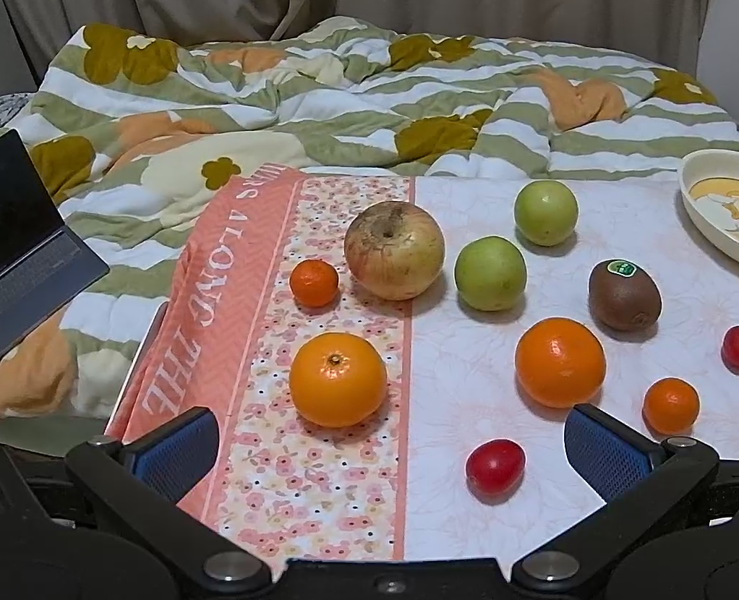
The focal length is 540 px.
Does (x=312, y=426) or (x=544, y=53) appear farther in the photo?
(x=544, y=53)

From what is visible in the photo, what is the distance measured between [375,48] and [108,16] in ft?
2.77

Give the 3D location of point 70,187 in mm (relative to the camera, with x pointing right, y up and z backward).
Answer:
(-575, 211, -910)

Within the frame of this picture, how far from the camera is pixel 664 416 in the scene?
29.1 cm

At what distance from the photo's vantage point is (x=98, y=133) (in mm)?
951

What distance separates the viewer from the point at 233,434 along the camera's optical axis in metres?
0.33

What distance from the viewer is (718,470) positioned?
0.09 metres

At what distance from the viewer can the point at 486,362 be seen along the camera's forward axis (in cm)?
35.9

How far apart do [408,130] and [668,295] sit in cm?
64.2

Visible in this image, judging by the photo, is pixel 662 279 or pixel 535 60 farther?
pixel 535 60

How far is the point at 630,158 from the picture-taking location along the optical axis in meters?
0.89

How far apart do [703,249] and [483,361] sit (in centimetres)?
25.4

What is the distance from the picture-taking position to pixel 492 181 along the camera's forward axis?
514 millimetres

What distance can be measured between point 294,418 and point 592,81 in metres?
1.05

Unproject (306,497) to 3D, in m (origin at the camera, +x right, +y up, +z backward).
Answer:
(-0.036, -0.113, -0.295)

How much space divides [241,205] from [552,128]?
0.70 m

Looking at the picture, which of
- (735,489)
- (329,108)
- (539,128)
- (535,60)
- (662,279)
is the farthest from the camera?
(535,60)

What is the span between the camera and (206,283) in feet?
1.39

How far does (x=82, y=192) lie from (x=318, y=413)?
0.81 meters

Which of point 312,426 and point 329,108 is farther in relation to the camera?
point 329,108

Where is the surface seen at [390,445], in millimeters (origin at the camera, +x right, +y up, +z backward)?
(12, -88, -319)

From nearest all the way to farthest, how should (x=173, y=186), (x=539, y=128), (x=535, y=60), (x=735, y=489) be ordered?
1. (x=735, y=489)
2. (x=173, y=186)
3. (x=539, y=128)
4. (x=535, y=60)

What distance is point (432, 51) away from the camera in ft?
4.19
